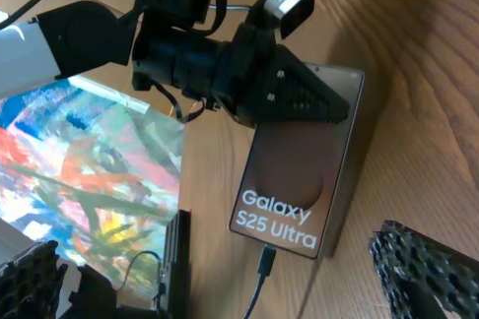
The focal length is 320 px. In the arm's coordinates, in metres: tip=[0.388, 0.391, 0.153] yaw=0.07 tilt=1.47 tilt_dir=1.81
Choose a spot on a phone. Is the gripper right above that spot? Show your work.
Phone: at (298, 177)
Going straight down, the gripper lands: below the picture
Gap right in the picture ≈ -0.042 m
Gap up in the picture ≈ 0.140 m
Picture right, in the arm's axes = (cos(yaw), sin(yaw)) = (cos(0.07), sin(0.07)) = (0.998, 0.070)
Picture up, in the arm's axes = (-sin(yaw), cos(yaw)) = (-0.070, 0.998)
Move = gap right * picture right + gap up * picture up = -0.042 * (0.998, 0.070) + 0.140 * (-0.070, 0.998) = (-0.052, 0.137) m
Goal = tip + move = (0.388, 0.391) + (-0.052, 0.137) = (0.336, 0.528) m
Distance to move = sqrt((-0.052)^2 + 0.137^2) = 0.147 m
Lined up (within 0.02 m)? 0.147 >= 0.02, so no
